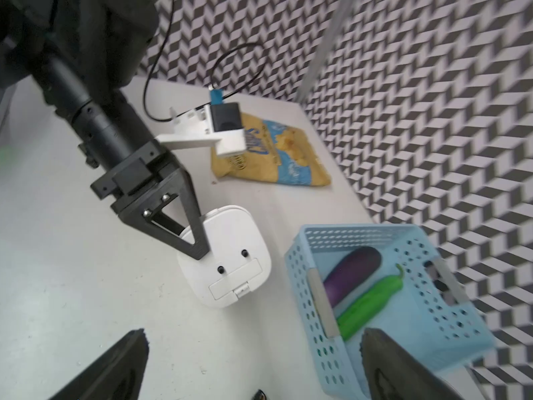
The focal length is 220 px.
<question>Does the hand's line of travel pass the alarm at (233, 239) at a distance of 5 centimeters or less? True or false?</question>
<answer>True.</answer>
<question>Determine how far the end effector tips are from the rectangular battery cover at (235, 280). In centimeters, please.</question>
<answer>10.5 centimeters.</answer>
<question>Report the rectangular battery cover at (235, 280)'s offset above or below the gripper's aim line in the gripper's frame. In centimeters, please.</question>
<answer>5.5 centimeters down.</answer>
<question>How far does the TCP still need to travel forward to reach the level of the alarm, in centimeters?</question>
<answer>10.5 centimeters.</answer>
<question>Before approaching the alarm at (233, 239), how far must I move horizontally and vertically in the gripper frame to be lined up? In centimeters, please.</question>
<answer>0.7 centimeters left, then 2.4 centimeters down.</answer>
